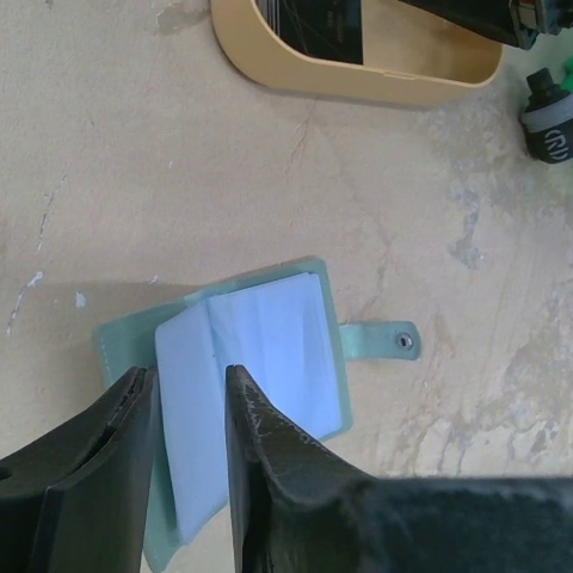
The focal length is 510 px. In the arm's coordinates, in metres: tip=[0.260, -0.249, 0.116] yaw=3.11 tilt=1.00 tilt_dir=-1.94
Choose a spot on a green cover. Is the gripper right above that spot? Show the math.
Green cover: at (122, 337)
Going straight down, the gripper lands at: (97, 360)
Error right in the picture: about 0.010 m
Error up in the picture: about 0.010 m
Picture right, in the arm's axes = (cos(yaw), sin(yaw)) = (cos(3.11), sin(3.11)) = (-1.000, 0.032)
Picture up, in the arm's axes = (-sin(yaw), cos(yaw)) = (-0.032, -1.000)
Move = error right * picture right + error up * picture up = 0.010 * (-1.000, 0.032) + 0.010 * (-0.032, -1.000) = (-0.010, -0.010) m
Target = tip + move = (0.260, -0.249) + (-0.010, -0.010) = (0.250, -0.259) m
Length of the move = sqrt((-0.010)^2 + (-0.010)^2) = 0.014 m
Lined up (within 0.02 m)? 0.014 < 0.02, so yes
